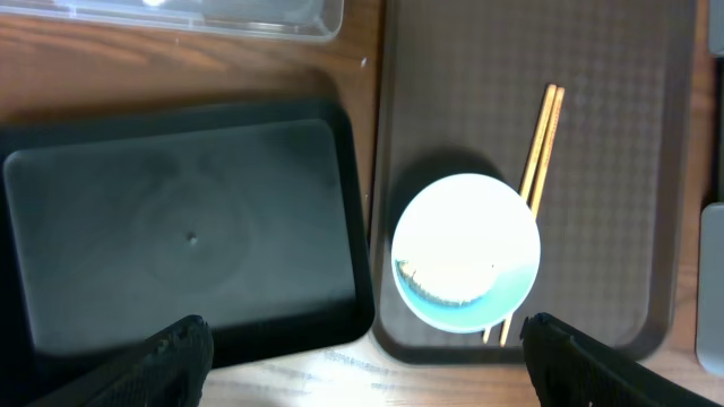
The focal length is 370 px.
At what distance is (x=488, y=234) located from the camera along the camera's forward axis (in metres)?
0.316

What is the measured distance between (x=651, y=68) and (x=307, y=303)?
0.399 m

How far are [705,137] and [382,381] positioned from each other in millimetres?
402

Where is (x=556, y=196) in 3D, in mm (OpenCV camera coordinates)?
(180, -8, 345)

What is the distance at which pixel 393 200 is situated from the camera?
320 mm

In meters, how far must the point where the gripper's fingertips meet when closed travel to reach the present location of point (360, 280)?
0.216

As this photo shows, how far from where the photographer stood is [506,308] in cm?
29.4

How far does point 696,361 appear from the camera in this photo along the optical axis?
374 millimetres

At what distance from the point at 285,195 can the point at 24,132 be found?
0.619ft

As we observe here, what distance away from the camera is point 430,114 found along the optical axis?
0.324 m

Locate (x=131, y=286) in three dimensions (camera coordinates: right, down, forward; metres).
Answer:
(-0.186, 0.065, 0.290)

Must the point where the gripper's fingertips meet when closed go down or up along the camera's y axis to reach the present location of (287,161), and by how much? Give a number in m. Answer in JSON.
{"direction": "up", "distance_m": 0.070}

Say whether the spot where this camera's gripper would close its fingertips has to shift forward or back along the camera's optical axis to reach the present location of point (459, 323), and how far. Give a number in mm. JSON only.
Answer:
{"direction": "forward", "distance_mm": 200}

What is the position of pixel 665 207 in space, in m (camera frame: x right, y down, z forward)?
(0.298, 0.003, 0.359)

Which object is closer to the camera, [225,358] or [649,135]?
[225,358]

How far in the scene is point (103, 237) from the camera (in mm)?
286

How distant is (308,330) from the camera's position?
30.7 cm

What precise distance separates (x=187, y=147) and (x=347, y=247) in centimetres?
15.4

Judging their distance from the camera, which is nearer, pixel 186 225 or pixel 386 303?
pixel 186 225

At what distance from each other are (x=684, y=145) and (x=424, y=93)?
0.887ft

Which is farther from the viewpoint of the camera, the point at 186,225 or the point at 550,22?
the point at 550,22

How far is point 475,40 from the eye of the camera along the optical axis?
0.330 metres

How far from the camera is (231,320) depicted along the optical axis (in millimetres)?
302

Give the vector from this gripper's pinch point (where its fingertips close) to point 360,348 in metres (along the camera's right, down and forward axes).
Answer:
(-0.003, 0.093, 0.227)

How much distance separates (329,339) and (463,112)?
225 mm
